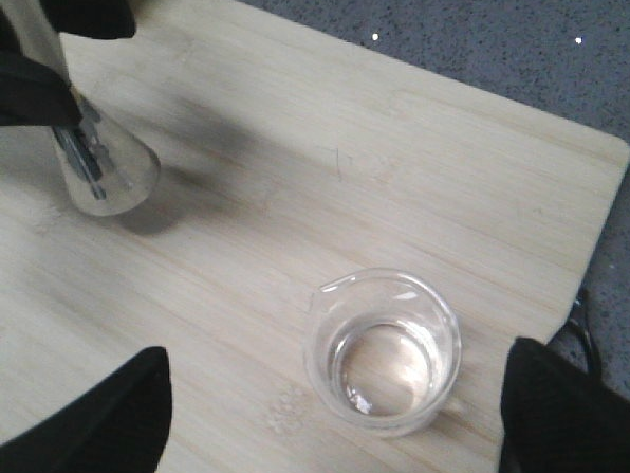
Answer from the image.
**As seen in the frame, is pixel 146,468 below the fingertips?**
yes

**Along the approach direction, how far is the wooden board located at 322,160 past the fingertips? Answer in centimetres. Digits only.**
16.1

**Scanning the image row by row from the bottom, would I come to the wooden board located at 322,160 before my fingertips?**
no

